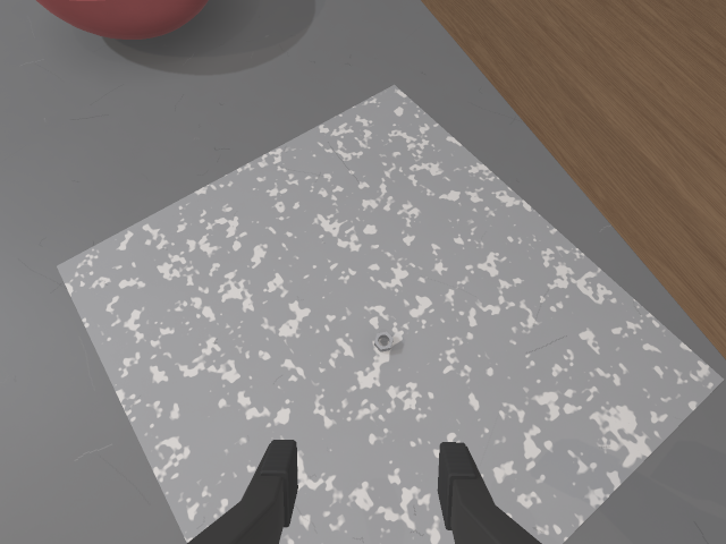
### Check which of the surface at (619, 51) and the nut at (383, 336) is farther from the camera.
The surface at (619, 51)

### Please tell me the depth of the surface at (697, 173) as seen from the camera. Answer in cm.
About 110.8 cm

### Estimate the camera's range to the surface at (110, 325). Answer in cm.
About 25.6 cm

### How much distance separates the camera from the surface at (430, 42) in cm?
About 36.8 cm

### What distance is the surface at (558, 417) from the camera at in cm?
About 23.0 cm

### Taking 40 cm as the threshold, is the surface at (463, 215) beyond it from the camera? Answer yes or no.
No

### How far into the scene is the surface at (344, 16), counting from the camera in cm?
About 38.5 cm

